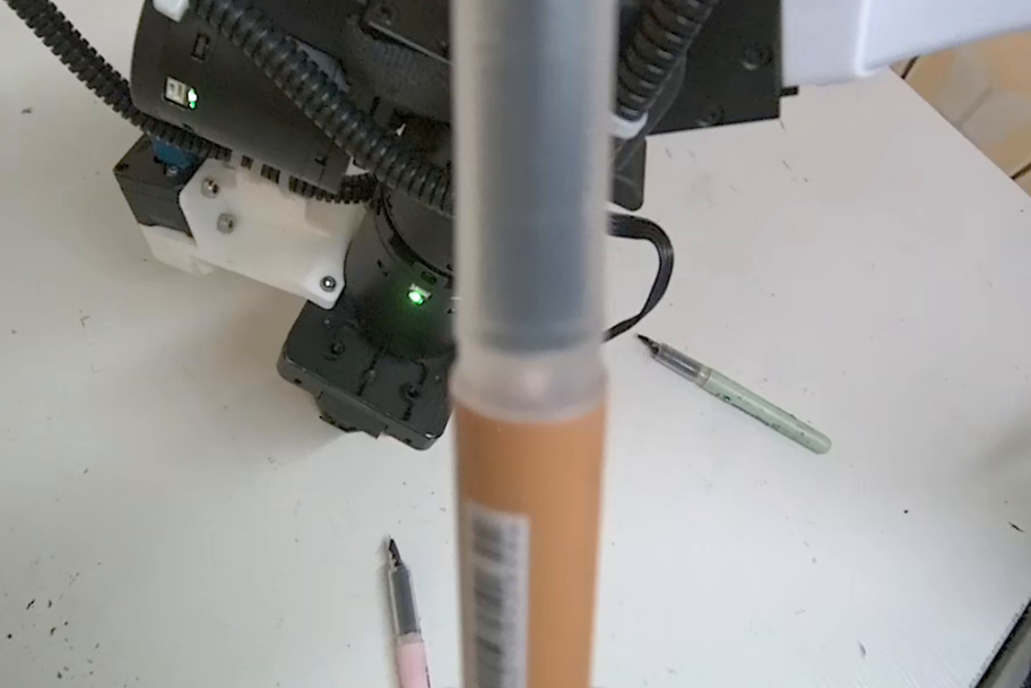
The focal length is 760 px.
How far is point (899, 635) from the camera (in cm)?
39.1
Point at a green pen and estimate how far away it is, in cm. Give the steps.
Location: (674, 361)
Opposite edges: (640, 340), (829, 447)
Span in pixels = √((829 − 640)² + (447 − 340)²) = 217 px
Real span ≈ 12.2 cm
Distance from the camera = focal length × real span ÷ span in pixels = 760 × 12.2 ÷ 217 = 42.7 cm
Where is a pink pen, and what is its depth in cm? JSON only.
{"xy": [409, 654], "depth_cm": 31.7}
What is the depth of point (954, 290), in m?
0.546
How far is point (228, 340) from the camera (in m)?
0.379
